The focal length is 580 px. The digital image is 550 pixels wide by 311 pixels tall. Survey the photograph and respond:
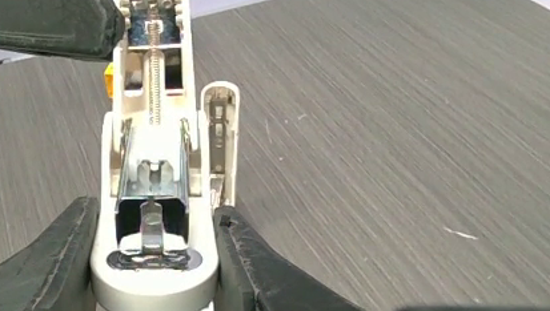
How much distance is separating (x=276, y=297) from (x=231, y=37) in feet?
2.10

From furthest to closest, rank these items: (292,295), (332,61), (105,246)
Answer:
(332,61), (105,246), (292,295)

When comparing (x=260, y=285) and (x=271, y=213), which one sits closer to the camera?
(x=260, y=285)

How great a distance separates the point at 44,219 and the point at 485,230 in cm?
35.6

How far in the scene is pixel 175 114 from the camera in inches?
6.10

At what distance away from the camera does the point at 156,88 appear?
0.16 m

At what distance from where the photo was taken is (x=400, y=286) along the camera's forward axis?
436 millimetres

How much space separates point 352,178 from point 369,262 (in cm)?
9.1

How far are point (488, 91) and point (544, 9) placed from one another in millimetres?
202

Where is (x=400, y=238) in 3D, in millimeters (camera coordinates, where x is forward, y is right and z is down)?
(471, 93, 64)

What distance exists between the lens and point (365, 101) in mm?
608

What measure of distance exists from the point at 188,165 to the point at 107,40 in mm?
45

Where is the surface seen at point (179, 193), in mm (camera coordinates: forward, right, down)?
(134, -23, 9)

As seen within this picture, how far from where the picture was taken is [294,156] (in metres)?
0.54

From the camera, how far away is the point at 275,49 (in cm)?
68.2

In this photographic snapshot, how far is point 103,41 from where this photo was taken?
15.7cm

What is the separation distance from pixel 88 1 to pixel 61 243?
0.08 metres

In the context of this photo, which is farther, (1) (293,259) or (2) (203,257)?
(1) (293,259)

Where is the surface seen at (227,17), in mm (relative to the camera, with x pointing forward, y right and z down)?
(741, -64, -177)

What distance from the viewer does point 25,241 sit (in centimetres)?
45.0

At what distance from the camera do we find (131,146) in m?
0.14

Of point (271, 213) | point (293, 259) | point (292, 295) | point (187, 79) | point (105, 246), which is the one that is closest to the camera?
point (292, 295)

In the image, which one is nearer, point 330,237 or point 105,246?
point 105,246
